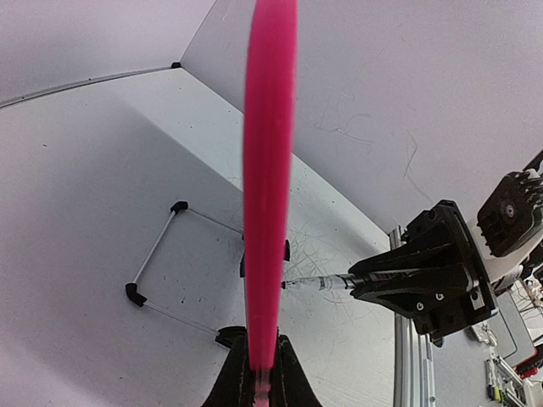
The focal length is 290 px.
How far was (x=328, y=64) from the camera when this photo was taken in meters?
0.601

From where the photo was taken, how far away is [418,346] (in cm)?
43.3

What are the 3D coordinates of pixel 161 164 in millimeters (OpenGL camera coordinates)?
(-151, 50, -405)

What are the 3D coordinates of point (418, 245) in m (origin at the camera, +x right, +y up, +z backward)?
(0.104, -0.032, -0.174)

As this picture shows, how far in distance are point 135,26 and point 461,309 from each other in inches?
25.52

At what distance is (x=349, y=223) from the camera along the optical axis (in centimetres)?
61.7

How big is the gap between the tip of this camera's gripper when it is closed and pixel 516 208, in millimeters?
159

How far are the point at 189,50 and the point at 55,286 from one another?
0.684 meters

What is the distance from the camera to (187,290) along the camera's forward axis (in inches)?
11.58

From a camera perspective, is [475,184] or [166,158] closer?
[166,158]

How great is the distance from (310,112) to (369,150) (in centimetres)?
16.6

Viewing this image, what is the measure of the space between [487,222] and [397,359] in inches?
13.76

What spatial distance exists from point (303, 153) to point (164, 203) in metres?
0.431

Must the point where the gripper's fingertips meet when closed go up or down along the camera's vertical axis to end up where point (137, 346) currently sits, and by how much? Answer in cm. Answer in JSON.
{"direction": "down", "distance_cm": 8.2}

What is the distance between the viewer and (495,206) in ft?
0.480

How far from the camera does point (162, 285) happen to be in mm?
280

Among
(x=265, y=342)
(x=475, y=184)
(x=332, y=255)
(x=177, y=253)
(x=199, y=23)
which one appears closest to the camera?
(x=265, y=342)

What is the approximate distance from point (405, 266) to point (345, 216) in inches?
18.60

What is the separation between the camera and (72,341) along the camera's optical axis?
187 mm

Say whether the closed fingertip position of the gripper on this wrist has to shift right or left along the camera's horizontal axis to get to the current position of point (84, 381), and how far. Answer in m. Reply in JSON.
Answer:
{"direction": "left", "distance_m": 0.146}

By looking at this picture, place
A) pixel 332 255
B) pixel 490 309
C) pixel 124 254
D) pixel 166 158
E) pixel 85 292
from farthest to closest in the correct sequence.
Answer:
pixel 332 255 → pixel 166 158 → pixel 124 254 → pixel 85 292 → pixel 490 309

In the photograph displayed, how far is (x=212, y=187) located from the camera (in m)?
0.435

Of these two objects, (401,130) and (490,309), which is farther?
(401,130)

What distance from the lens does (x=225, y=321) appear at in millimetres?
293

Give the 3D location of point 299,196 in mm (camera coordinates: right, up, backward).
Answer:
(71, 4, -573)

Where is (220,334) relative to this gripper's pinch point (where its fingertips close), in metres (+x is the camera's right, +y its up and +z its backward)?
(-0.047, -0.091, -0.184)

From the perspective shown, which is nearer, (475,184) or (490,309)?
(490,309)
